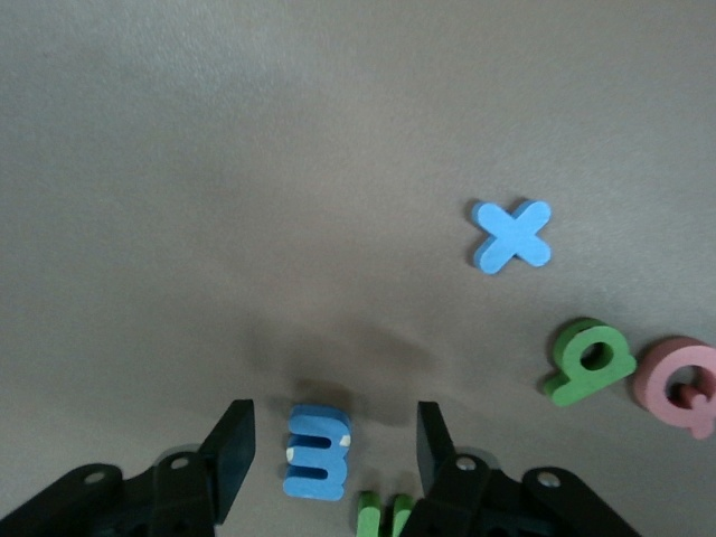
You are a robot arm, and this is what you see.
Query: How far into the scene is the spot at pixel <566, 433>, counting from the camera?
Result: around 16.9 centimetres
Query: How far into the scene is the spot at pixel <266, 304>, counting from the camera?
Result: around 15.8 centimetres
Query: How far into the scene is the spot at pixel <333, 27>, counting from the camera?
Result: around 13.7 centimetres
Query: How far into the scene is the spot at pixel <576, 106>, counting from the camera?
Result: around 14.2 centimetres
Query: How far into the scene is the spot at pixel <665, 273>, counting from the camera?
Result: around 15.4 centimetres
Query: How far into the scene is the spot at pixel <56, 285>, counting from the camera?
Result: around 15.8 centimetres
